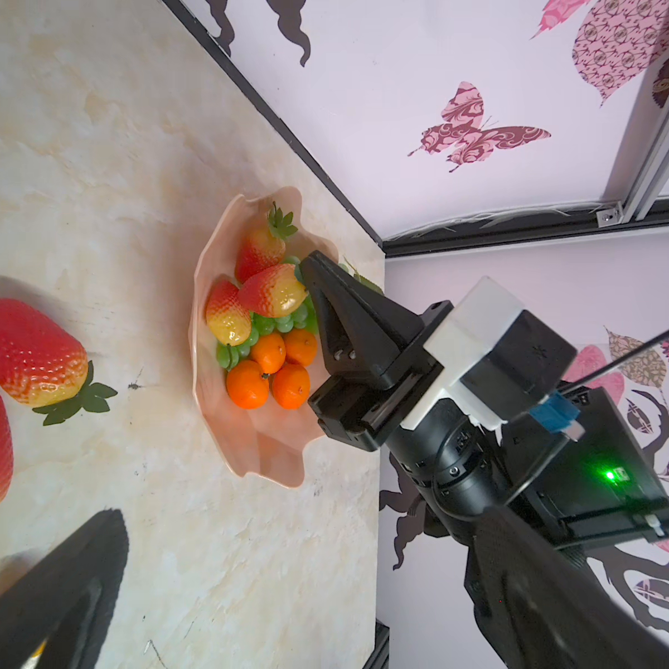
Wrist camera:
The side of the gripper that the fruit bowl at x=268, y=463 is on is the left.
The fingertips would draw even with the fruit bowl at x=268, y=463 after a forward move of 18 cm.
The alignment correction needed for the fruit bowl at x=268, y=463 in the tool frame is 2 cm left and 17 cm down.
